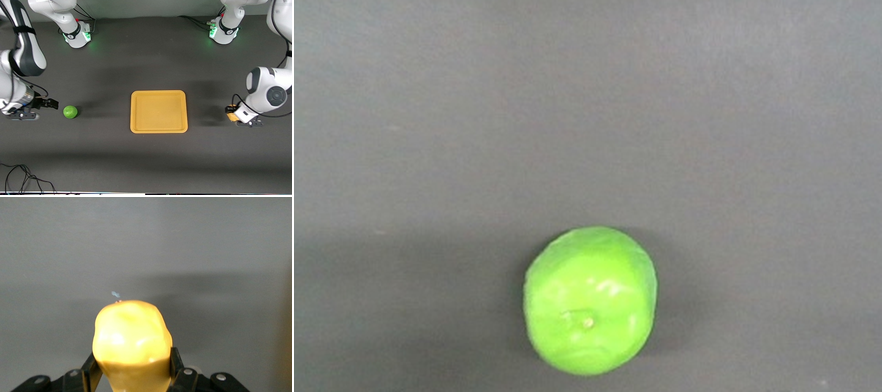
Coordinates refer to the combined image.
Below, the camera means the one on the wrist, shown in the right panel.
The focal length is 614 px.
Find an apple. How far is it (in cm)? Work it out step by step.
Pixel: (588, 301)
Endpoints: (590, 226), (590, 375)
Size in the image = 375 - 226 = 149 px
Physical size ≈ 7.5 cm
Depth = focal length · physical size / size in the image = 614 · 7.5 / 149 = 30.9 cm
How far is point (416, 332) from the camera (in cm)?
37.1
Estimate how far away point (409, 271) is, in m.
0.364
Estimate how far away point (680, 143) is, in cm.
35.3
